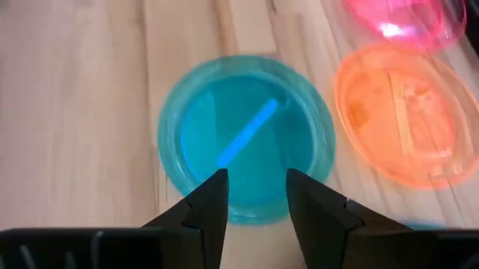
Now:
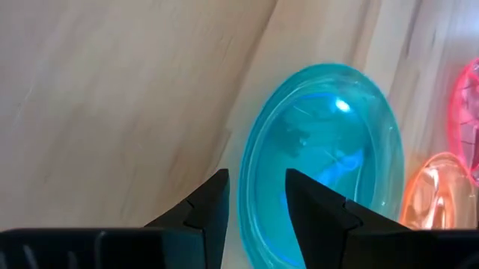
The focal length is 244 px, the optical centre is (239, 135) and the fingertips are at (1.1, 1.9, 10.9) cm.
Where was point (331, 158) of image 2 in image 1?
[247, 118]
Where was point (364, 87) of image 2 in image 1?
[246, 59]
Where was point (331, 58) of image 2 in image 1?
[205, 56]
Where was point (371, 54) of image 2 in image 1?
[239, 35]
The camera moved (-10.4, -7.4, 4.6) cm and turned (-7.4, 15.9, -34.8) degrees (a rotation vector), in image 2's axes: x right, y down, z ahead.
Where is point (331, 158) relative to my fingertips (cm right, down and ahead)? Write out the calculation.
In image 1: (247, 118)
Lens distortion: small
Without the rotation = (247, 118) rotated by (7.4, -15.9, 34.8) degrees = (200, 74)
Disparity in x = 200 - 331 = -131 px
Pixels from centre = 200 - 239 = -39 px
Depth = (focal length × move right - pixels from centre × move ahead) / disparity = (244 × (-10.4) - (-39) × 4.6) / (-131) = (-2537.6 - (-179.4)) / (-131) = -2358.2 / (-131) = 18.0 cm
Right of the camera = (x - centre x) × depth / focal length = (331 - 239) × 18.0 / 244 = 6.8 cm
Down from the camera = (y - centre y) × depth / focal length = (158 - 135) × 18.0 / 244 = 1.7 cm
Offset = (right, down, depth) - fingertips = (6.8, 1.7, 18.0) - (1.1, 1.9, 10.9) = (5.7, -0.2, 7.1) cm
Would closing now pinch that exact spot? no
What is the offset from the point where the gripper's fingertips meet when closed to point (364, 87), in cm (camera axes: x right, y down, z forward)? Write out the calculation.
In image 1: (246, 59)
Lens distortion: small
Without the rotation = (246, 59) rotated by (7.4, -15.9, 34.8) degrees = (235, 23)
Disparity in x = 235 - 364 = -129 px
Pixels from centre = 235 - 239 = -4 px
Depth = (focal length × move right - pixels from centre × move ahead) / disparity = (244 × (-10.4) - (-4) × 4.6) / (-129) = (-2537.6 - (-18.4)) / (-129) = -2519.2 / (-129) = 19.5 cm
Right of the camera = (x - centre x) × depth / focal length = (364 - 239) × 19.5 / 244 = 10.0 cm
Down from the camera = (y - centre y) × depth / focal length = (87 - 135) × 19.5 / 244 = -3.8 cm
Offset = (right, down, depth) - fingertips = (10.0, -3.8, 19.5) - (1.1, 1.9, 10.9) = (8.9, -5.7, 8.6) cm
Would closing now pinch that exact spot? no
